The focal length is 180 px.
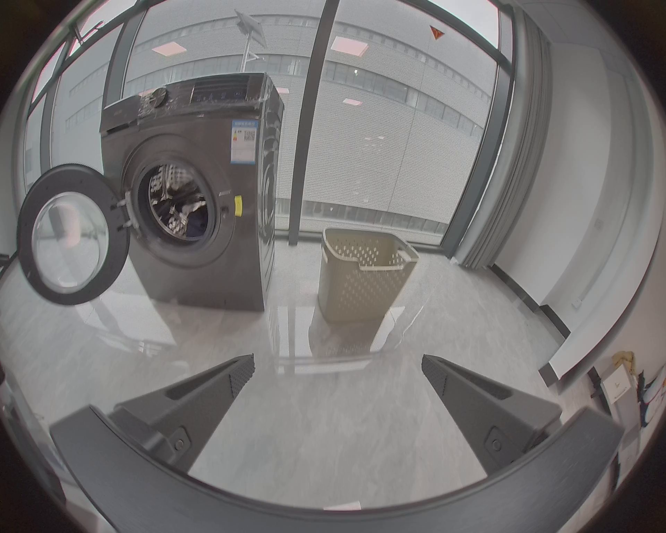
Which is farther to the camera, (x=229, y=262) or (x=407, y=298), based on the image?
(x=407, y=298)

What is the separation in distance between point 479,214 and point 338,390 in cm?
172.0

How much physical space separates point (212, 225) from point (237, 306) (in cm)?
37.0

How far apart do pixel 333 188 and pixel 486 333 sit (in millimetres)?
1393

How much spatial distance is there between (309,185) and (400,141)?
2.357ft

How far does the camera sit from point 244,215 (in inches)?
19.07

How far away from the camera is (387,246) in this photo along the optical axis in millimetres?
877

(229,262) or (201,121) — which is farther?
(229,262)

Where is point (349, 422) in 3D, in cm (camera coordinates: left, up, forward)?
(-5.0, -49.2, 45.9)

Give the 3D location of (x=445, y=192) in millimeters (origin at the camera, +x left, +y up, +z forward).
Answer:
(-979, 646, 1370)

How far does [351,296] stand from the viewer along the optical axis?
0.698 metres

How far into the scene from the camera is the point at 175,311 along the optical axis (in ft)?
2.090

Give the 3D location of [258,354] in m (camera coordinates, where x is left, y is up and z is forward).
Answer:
(0.278, -0.325, 0.598)

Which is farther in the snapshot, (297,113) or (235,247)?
(297,113)

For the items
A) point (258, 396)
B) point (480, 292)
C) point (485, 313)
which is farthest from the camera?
point (480, 292)

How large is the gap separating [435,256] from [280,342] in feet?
5.097

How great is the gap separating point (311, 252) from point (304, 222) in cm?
27.1

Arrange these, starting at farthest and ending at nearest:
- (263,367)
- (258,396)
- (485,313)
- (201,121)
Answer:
(485,313), (263,367), (258,396), (201,121)

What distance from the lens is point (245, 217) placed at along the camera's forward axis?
0.487 meters

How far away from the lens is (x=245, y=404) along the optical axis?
0.442 m

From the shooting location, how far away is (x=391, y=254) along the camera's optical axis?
87.1 centimetres

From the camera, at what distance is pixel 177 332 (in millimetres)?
565

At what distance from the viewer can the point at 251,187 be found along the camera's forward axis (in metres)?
0.441
